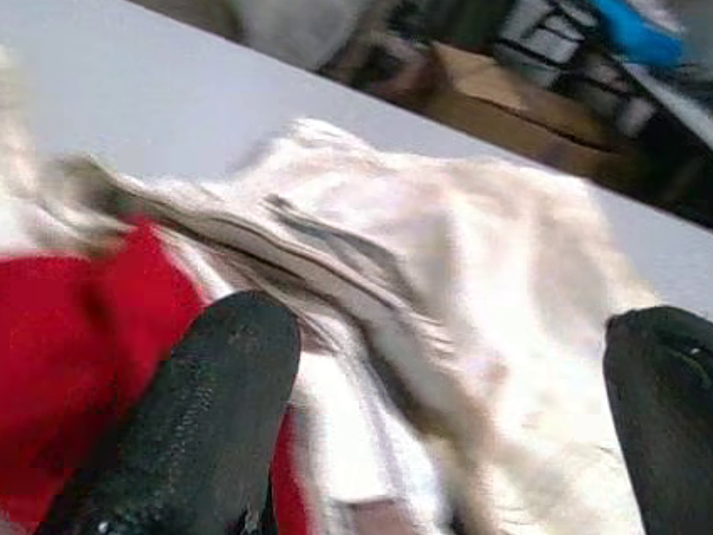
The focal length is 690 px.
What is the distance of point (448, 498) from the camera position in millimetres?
197

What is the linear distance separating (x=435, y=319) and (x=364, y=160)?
0.12m

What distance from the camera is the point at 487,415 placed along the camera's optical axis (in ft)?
0.82

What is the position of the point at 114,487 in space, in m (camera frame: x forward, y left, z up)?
(0.061, 0.021, -0.020)

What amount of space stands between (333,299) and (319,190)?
10.9 cm

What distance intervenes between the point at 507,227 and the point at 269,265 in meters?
0.19

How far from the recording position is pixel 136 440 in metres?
0.07

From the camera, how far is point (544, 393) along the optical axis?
0.29 m

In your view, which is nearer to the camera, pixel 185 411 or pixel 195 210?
pixel 185 411

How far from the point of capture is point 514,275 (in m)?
0.36

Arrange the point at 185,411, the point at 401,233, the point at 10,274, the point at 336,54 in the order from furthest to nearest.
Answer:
1. the point at 336,54
2. the point at 401,233
3. the point at 10,274
4. the point at 185,411

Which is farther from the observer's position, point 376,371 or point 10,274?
point 376,371

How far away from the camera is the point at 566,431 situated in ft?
0.89

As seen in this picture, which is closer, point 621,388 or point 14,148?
point 621,388

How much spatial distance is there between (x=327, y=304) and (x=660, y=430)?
6.40 inches

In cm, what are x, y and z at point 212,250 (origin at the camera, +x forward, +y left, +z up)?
(23.1, 4.8, 0.5)

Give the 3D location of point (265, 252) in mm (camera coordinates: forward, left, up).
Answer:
(233, 31, 5)

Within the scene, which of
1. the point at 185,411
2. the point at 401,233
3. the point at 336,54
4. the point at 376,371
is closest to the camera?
the point at 185,411

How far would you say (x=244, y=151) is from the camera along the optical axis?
1.249 feet

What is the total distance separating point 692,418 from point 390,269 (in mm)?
226

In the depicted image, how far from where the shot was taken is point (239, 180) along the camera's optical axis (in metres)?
0.34

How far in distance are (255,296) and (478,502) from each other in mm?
130

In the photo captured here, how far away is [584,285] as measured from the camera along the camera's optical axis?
0.37 metres
